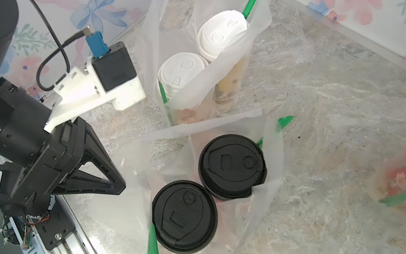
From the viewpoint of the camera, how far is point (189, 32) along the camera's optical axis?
41.5 centimetres

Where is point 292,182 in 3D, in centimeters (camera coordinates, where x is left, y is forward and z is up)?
(-16.4, 50.3, -10.2)

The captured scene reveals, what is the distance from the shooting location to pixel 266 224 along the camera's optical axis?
18.47 inches

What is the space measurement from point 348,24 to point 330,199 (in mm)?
398

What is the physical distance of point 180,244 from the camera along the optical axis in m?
0.295

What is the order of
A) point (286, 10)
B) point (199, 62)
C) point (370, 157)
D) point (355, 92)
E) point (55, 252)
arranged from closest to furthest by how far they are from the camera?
point (199, 62)
point (55, 252)
point (370, 157)
point (355, 92)
point (286, 10)

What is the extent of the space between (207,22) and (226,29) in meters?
0.035

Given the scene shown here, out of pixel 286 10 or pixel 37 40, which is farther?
pixel 286 10

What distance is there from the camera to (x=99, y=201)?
1.622 feet

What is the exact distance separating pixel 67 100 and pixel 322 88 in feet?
1.746

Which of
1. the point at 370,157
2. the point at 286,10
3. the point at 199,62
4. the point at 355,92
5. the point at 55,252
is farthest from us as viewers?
the point at 286,10

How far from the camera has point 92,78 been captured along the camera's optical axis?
19.9 cm

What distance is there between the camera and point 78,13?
639 mm

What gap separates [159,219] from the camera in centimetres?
30.7

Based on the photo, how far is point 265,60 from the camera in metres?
0.636

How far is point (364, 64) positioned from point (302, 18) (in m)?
0.175

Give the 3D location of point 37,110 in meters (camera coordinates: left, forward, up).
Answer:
(0.145, 0.198, 0.014)

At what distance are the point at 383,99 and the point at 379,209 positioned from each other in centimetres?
21.1

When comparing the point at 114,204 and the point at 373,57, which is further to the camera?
the point at 373,57

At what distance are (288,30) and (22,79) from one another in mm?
693

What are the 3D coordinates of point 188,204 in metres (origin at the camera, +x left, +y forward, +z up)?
(0.021, 0.316, -0.095)

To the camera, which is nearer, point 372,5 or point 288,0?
point 372,5

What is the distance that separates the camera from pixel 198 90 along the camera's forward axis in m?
0.376
